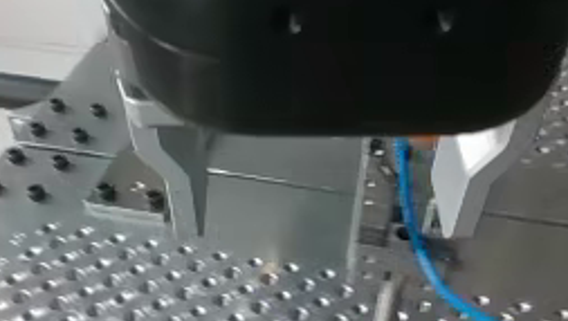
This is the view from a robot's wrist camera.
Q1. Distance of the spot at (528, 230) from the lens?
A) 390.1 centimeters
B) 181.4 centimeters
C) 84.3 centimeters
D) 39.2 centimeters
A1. D

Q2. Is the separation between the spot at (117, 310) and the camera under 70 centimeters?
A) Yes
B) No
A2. A

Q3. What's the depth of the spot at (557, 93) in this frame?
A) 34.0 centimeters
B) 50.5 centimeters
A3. B

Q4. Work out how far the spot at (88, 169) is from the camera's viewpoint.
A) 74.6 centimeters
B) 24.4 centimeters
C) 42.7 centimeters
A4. C

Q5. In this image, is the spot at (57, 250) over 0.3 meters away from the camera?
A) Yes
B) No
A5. A

